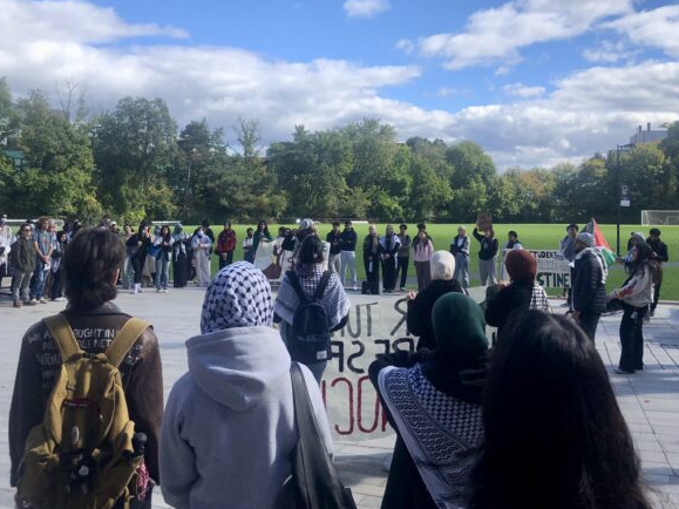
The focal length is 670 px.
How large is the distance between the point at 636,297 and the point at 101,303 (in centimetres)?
858

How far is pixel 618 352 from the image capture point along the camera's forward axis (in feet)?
37.9

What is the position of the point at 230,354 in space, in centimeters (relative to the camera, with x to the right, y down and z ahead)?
(-39, 36, 237)

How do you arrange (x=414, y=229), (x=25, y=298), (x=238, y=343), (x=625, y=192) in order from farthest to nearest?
(x=414, y=229) > (x=625, y=192) > (x=25, y=298) > (x=238, y=343)

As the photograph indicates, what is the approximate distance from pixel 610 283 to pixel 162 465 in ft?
80.0

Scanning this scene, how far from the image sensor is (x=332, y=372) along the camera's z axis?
20.3ft

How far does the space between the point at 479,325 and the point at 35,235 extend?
17081 mm

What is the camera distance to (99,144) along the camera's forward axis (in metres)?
71.4

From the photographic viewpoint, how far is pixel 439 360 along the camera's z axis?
8.40 ft

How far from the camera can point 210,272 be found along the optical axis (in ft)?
84.2

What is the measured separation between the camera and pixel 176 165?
261ft

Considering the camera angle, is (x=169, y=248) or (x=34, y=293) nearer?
(x=34, y=293)

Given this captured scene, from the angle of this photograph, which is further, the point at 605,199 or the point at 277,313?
the point at 605,199

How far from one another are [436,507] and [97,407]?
4.55 ft

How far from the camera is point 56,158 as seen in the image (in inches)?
2284

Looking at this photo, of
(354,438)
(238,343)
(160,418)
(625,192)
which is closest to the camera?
(238,343)

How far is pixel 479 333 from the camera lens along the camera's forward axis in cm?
254

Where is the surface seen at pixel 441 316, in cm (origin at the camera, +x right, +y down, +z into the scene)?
(40, 24, 260)

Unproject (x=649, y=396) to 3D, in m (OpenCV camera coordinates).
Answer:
(3.91, 1.80, 8.44)

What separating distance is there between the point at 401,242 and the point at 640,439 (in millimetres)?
15534

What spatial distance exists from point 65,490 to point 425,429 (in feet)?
4.65

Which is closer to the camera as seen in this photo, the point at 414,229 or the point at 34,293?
the point at 34,293

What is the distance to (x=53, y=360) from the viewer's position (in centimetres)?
273
